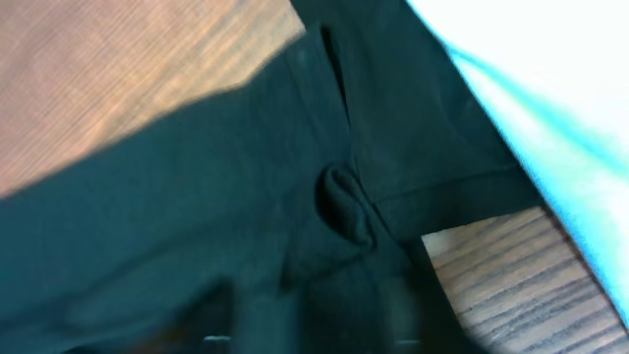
(1) If this picture were projected onto a screen, which side would the fabric seen at x=544, y=73 be on for the audience in front: right or left?
Solution: right
(2) Which vertical rule-of-thirds line is the fabric seen at x=544, y=73 farther from: right or left?
Solution: left
